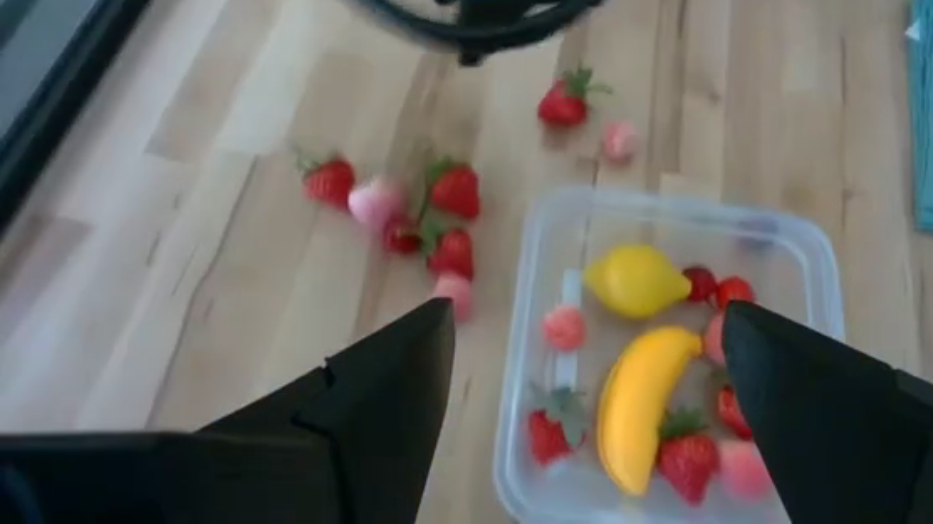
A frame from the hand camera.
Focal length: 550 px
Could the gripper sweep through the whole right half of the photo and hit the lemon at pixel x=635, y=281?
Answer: Yes.
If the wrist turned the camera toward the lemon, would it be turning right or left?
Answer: Right.
